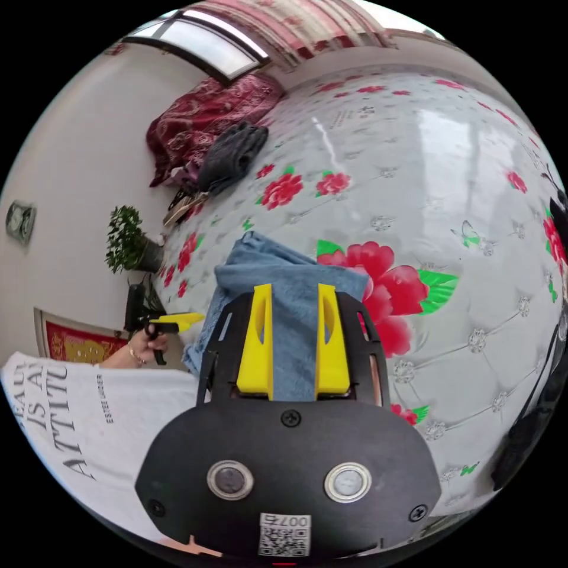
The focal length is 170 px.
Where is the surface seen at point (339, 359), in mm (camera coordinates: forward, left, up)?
(68, -24, -30)

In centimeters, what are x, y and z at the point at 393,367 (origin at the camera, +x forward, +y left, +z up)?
(18.0, -14.5, -10.2)

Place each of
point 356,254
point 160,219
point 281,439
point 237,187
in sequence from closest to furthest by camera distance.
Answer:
1. point 281,439
2. point 356,254
3. point 237,187
4. point 160,219

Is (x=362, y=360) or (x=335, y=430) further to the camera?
(x=362, y=360)

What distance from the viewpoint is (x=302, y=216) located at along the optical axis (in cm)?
34.5

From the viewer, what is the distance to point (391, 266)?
0.217 metres

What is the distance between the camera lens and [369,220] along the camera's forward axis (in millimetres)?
255

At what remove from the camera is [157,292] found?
2.866ft

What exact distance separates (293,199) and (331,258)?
8.27 inches

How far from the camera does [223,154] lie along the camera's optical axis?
1.669 feet

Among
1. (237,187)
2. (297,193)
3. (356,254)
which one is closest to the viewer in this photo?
(356,254)

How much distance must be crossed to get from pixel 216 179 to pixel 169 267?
565 millimetres

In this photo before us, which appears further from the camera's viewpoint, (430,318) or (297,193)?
(297,193)

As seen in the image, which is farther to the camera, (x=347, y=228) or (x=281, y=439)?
(x=347, y=228)

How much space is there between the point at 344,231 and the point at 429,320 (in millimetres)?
202

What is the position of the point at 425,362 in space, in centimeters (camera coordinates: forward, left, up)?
(15.7, -18.2, -9.3)

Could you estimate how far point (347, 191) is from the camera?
0.971 ft

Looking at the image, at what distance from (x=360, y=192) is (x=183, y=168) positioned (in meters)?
1.208

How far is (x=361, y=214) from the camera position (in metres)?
0.266

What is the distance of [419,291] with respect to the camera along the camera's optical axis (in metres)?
0.186

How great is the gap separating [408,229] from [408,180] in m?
0.118

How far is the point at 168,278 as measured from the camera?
2.579 ft

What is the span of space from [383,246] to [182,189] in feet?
4.781
